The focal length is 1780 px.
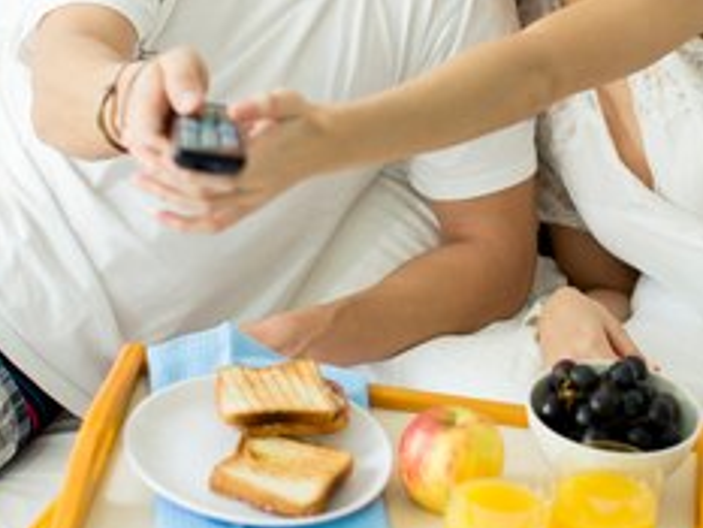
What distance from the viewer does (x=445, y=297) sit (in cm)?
200

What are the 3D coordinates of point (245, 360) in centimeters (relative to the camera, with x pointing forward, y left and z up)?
(166, 10, -9)

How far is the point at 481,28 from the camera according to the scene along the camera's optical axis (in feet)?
6.63

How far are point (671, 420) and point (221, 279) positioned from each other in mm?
680

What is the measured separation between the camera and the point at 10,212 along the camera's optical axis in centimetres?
197

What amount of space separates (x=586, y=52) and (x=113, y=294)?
0.60 meters

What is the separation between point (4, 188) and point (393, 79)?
17.6 inches

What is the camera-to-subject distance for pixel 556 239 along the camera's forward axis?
2.19 metres

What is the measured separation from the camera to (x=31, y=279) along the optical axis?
1.94 metres

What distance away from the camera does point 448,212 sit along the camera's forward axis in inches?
81.2

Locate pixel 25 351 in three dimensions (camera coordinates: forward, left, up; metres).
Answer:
(1.92, 0.34, -0.09)

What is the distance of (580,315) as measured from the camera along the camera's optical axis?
1.87 m

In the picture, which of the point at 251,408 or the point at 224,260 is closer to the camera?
the point at 251,408

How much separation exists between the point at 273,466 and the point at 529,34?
1.62 feet

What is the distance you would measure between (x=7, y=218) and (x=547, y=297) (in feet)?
1.98

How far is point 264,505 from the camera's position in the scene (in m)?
1.43

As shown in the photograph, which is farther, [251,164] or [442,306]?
[442,306]

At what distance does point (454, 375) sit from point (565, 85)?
0.36 m

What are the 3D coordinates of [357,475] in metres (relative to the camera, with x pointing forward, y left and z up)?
(1.49, -0.01, -0.17)

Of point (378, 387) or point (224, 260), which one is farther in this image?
point (224, 260)

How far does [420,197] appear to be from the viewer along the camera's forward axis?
6.92 ft
